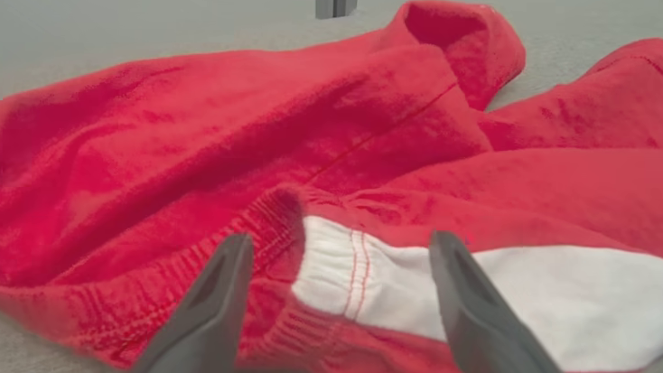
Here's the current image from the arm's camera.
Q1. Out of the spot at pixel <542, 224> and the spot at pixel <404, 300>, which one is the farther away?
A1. The spot at pixel <542, 224>

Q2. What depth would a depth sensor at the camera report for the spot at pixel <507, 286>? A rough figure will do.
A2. 13 centimeters

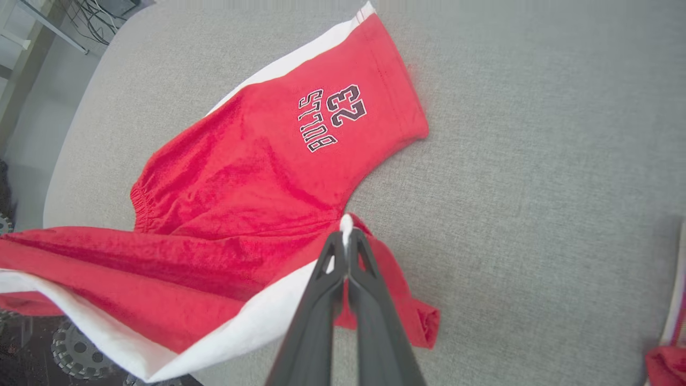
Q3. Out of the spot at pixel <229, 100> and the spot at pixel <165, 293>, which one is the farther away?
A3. The spot at pixel <229, 100>

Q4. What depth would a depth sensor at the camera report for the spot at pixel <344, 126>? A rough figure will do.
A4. 22 centimeters

